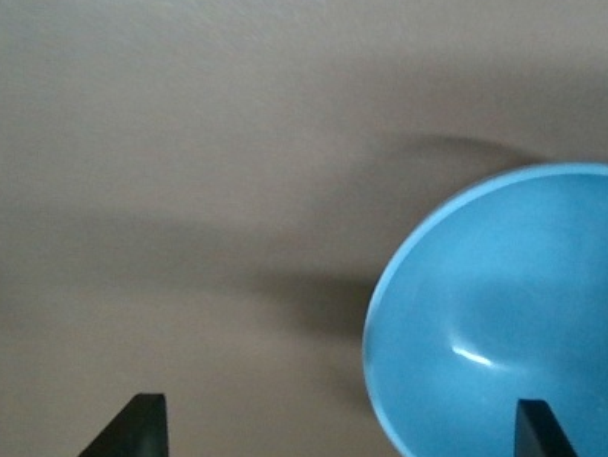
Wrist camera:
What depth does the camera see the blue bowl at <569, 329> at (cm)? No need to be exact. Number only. 24
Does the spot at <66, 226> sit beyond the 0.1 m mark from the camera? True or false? True
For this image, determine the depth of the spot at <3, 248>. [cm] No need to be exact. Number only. 28
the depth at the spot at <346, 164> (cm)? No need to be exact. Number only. 24
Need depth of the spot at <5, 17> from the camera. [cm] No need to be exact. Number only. 24
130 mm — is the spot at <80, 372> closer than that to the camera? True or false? False
